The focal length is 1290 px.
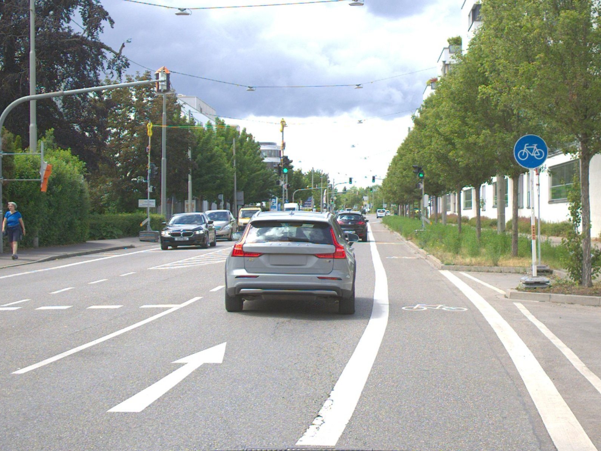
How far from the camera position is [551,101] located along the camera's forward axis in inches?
819

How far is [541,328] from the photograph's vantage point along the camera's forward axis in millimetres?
16269

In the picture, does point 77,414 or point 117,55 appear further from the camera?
point 117,55

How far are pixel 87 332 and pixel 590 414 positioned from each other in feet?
24.8

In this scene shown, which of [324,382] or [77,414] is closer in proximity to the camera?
[77,414]

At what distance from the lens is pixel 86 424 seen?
8783 mm

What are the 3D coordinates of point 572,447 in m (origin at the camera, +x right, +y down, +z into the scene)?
(1.71, 1.39, 8.09)

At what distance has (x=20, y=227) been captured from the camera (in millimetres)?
40517

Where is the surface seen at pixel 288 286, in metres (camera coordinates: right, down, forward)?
(-0.16, 0.80, 17.05)

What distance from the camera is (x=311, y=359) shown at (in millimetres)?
12749

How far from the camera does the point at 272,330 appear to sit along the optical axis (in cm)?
1549

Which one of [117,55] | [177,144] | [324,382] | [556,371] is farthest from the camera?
[177,144]

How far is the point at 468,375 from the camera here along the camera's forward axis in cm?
1161

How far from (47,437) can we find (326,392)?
286 centimetres

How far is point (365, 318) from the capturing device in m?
17.7

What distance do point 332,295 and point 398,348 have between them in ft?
11.2

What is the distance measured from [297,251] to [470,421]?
8242mm

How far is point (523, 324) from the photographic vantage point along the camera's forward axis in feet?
55.3

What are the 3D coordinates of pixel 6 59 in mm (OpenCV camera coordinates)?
(-14972, -8409, 65462)

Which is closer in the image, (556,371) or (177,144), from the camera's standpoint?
(556,371)

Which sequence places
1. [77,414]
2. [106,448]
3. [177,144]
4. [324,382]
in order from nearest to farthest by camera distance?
1. [106,448]
2. [77,414]
3. [324,382]
4. [177,144]

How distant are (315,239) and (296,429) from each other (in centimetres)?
876

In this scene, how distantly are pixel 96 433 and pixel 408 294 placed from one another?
15006mm
